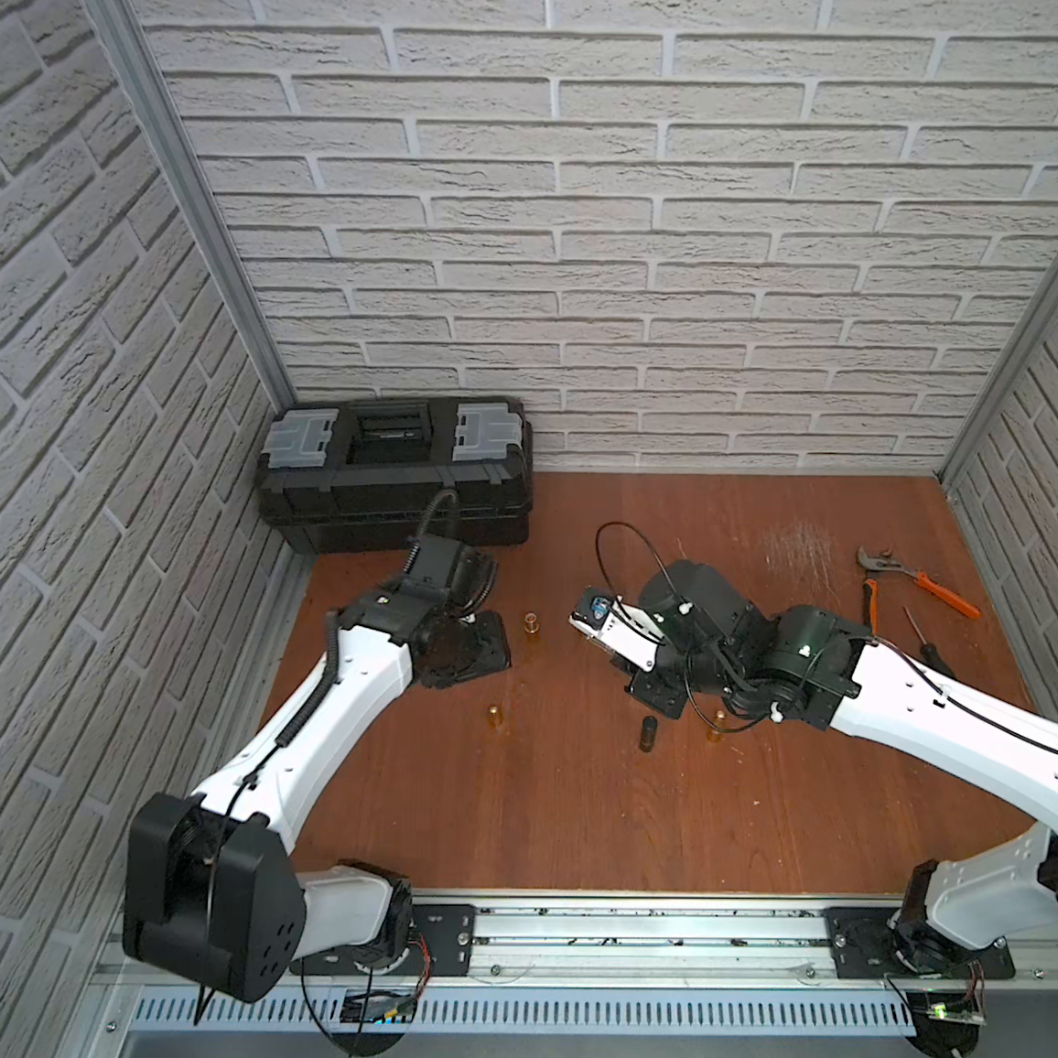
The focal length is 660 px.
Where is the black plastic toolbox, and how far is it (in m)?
(358, 472), 0.990 m
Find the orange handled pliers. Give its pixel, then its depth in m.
(882, 564), 1.087 m
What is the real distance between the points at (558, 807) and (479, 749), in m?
0.14
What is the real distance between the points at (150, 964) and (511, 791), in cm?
48.0
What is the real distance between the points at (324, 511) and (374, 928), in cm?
58.6
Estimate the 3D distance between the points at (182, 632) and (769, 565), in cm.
86.7
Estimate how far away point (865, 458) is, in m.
1.26
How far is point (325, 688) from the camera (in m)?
0.50
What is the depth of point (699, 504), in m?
1.19
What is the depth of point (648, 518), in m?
1.17
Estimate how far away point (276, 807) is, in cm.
42.5
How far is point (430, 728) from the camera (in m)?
0.92
